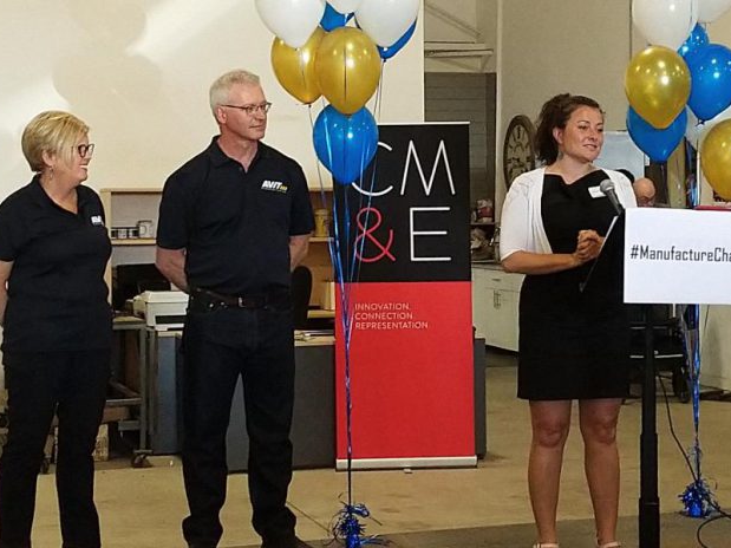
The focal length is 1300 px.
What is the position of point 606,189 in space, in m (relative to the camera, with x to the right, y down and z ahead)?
(0.65, -0.23, 3.48)

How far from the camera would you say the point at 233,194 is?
412 centimetres

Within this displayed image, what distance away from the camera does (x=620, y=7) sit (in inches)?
404

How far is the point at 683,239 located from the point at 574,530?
1646 mm

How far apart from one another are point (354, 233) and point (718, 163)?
5.93 ft

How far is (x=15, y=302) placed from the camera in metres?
3.84

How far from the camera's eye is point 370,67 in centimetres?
433

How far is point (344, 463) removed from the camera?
19.6 feet

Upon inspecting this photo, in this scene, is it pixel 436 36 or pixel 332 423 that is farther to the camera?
pixel 436 36

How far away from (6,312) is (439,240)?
2.50 m

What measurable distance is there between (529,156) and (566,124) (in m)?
7.49

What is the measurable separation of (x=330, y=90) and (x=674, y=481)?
98.9 inches

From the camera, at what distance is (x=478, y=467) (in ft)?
20.0

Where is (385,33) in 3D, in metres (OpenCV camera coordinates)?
(0.07, -0.83, 4.52)

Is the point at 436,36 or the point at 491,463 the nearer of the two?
the point at 491,463

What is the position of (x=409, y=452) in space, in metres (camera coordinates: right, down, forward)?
(0.20, 0.82, 5.98)

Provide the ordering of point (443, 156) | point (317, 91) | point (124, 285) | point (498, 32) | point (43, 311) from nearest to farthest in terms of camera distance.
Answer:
point (43, 311) → point (317, 91) → point (443, 156) → point (124, 285) → point (498, 32)

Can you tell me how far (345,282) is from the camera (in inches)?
232

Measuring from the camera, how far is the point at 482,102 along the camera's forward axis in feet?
41.8

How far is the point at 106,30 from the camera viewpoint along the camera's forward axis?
743cm

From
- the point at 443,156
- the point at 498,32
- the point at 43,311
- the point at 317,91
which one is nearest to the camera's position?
the point at 43,311

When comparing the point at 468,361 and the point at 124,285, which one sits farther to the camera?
the point at 124,285

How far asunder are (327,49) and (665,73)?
3.74 feet
